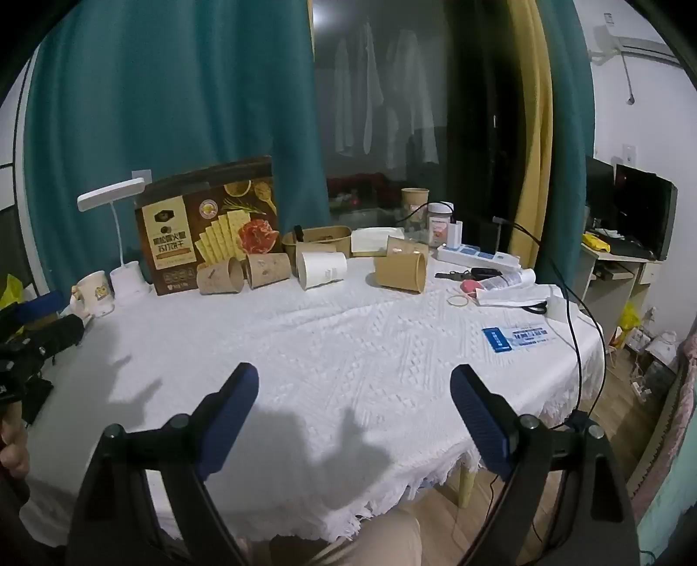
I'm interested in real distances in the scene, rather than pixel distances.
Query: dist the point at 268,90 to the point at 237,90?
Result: 0.091 metres
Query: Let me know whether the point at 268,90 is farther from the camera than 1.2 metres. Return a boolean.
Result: false
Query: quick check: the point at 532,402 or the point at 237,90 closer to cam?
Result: the point at 532,402
